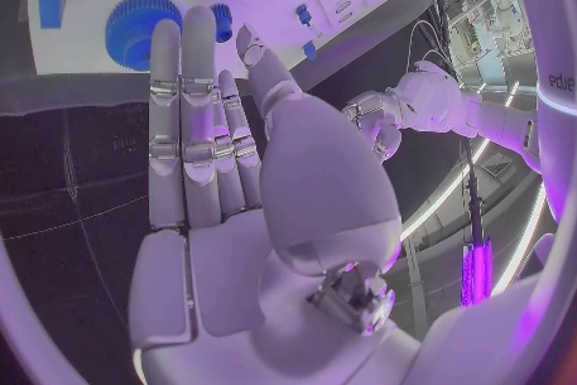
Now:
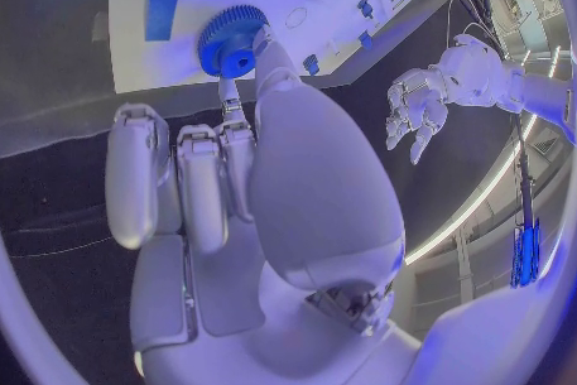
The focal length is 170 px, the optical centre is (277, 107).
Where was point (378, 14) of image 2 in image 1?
[320, 24]
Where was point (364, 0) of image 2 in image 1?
[302, 6]
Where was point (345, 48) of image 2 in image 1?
[287, 56]
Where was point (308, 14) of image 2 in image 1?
[230, 12]
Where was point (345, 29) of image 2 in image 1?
[282, 35]
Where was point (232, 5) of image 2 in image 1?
out of view
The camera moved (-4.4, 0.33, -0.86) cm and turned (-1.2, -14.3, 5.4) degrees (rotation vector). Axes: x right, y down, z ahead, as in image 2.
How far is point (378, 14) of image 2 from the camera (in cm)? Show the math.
Match in image 1: (320, 24)
Lens distortion: too large to triangulate
Depth by eye ≈ 23.8 cm
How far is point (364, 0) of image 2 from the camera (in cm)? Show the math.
Match in image 1: (302, 6)
Lens distortion: too large to triangulate
Depth by eye ≈ 17.8 cm
